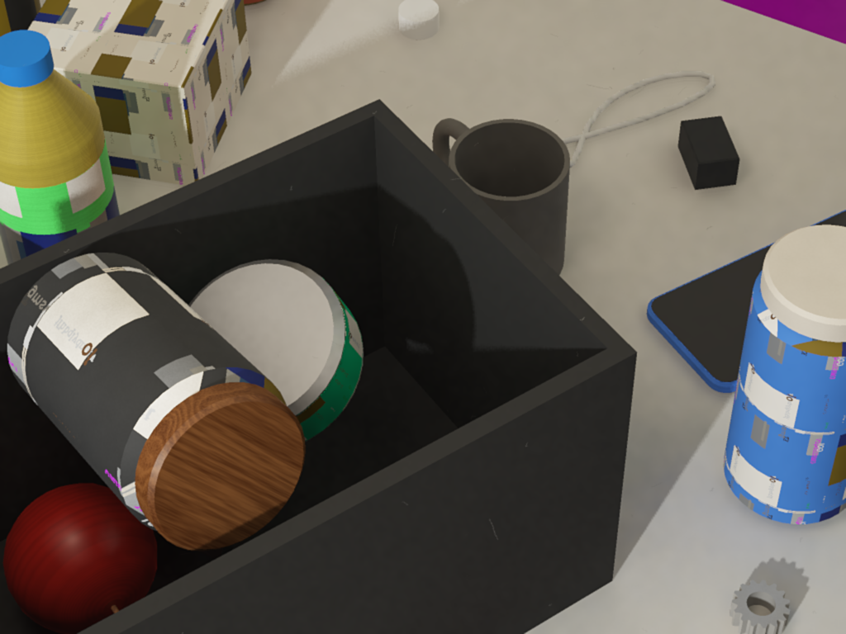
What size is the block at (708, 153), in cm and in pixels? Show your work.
Actual size ≈ 4.4 cm
Endpoints: (695, 119), (722, 186)
Size in pixels = √((722 - 695)² + (186 - 119)²) = 72 px
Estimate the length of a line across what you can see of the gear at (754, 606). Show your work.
Actual size ≈ 2.7 cm
Endpoints: (730, 606), (788, 606)
Size in pixels = 788 - 730 = 58 px
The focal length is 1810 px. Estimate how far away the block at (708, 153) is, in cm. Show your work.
Depth = focal length · actual size / size in pixels = 1810 · 4.4 / 72 = 110.6 cm
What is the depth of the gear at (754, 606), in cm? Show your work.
Depth = focal length · actual size / size in pixels = 1810 · 2.7 / 58 = 84.3 cm
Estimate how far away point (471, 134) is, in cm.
100.1
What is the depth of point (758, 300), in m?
0.831
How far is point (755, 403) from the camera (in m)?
0.860
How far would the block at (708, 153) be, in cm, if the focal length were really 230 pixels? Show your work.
Depth = focal length · actual size / size in pixels = 230 · 4.4 / 72 = 14.1 cm
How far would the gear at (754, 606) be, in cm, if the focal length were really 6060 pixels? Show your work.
Depth = focal length · actual size / size in pixels = 6060 · 2.7 / 58 = 282.1 cm
